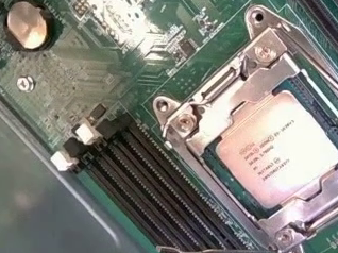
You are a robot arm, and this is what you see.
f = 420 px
Question: Find the true width of the cpu at <278, 150>.
Answer: About 1.7 inches

